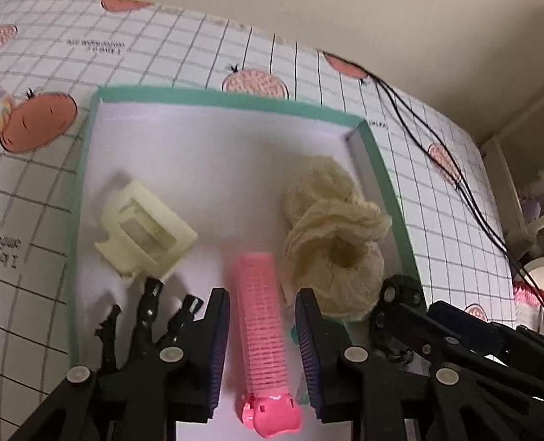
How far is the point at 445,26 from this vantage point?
0.326 m

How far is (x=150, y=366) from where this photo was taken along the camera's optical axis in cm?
6.9

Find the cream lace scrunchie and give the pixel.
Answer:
[331,226]

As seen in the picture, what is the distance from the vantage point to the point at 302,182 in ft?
0.691

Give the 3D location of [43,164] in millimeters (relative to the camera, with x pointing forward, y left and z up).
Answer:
(173, 165, 41)

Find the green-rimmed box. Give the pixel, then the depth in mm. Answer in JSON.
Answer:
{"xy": [382, 178], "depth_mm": 249}

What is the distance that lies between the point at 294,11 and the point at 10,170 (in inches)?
15.01

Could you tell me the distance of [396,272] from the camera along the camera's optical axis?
0.231 meters

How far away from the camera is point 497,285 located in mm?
305

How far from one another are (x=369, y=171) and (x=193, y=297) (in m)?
0.187

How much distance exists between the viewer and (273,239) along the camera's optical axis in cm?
21.4

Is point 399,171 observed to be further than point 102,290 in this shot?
Yes

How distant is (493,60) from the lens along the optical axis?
349mm

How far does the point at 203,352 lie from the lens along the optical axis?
78 mm

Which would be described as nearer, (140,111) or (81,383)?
(81,383)

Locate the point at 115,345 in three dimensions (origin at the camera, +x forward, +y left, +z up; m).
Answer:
(0.149, 0.089, -0.072)

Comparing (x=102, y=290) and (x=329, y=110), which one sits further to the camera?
(x=329, y=110)

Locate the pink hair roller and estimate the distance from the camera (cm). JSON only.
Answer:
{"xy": [262, 326], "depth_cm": 16.1}

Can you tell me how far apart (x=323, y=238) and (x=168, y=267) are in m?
0.097

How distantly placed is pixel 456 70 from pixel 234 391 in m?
0.521
